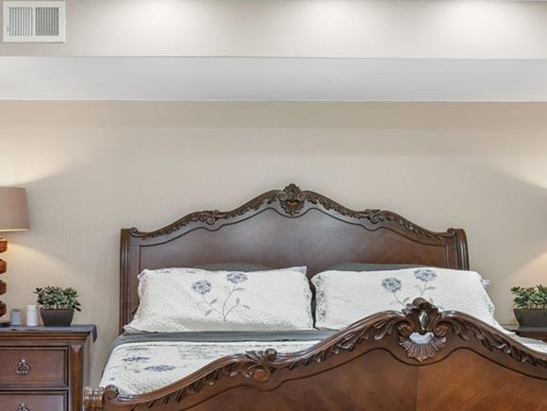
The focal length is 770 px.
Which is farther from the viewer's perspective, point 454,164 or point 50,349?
point 454,164

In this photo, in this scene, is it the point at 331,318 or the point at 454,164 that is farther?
the point at 454,164

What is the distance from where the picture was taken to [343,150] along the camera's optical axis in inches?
180

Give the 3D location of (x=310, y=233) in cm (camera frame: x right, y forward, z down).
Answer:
(19, 439, 17)

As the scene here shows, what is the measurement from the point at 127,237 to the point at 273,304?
3.17 feet

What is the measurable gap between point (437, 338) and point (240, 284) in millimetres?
1703

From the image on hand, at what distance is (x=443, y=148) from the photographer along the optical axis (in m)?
4.67

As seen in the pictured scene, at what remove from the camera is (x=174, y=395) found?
221 cm

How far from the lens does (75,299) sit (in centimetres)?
418

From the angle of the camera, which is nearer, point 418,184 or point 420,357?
point 420,357

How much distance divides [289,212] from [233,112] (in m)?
0.66

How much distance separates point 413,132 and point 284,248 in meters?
1.04

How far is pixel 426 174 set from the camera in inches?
183

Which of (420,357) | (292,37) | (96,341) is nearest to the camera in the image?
(420,357)

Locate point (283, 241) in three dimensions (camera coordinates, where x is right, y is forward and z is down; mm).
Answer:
(39, 4368, 209)

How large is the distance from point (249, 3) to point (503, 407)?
210cm

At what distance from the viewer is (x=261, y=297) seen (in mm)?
3834

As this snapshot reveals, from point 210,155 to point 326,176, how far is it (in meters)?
0.68

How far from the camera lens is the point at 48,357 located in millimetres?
3866

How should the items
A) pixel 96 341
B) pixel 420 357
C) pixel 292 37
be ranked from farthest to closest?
pixel 96 341 → pixel 292 37 → pixel 420 357

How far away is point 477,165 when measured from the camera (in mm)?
4691

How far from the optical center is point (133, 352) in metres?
3.10

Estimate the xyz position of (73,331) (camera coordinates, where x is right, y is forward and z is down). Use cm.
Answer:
(-105, 387, 66)
